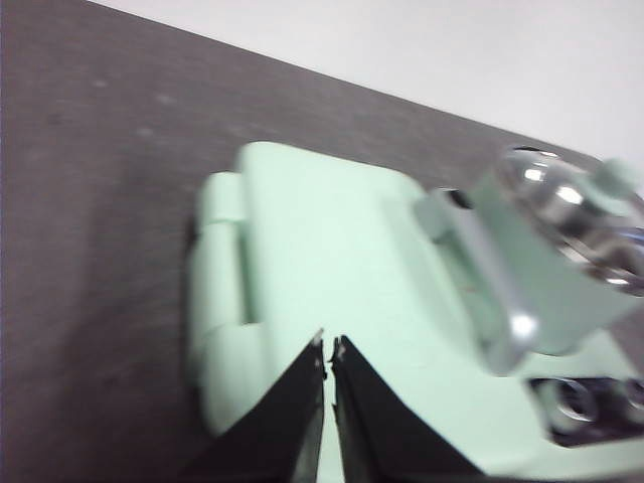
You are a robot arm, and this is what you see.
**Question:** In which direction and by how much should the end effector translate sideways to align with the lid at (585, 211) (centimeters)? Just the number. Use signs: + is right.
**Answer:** 18.9

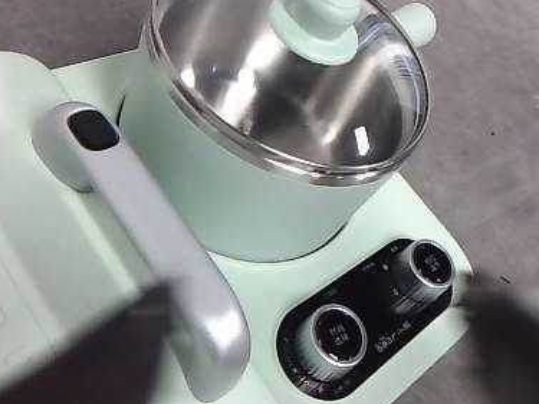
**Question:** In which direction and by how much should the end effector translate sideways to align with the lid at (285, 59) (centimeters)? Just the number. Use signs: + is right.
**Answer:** -1.8

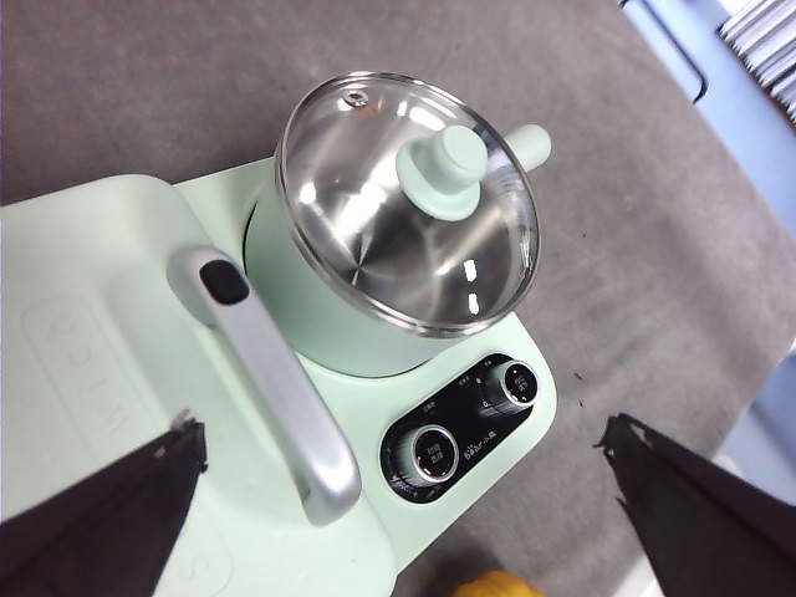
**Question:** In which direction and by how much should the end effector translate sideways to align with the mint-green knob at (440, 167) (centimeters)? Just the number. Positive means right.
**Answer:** 1.5

